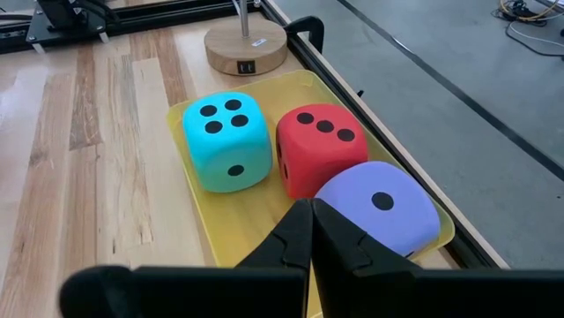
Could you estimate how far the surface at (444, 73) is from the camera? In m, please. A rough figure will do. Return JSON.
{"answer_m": 1.94}
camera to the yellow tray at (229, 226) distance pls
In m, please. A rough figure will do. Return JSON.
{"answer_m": 0.30}
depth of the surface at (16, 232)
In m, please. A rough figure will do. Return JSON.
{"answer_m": 0.29}
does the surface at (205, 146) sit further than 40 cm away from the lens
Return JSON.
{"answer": false}
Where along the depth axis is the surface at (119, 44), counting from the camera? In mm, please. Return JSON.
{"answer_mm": 527}
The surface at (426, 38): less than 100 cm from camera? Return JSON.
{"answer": false}
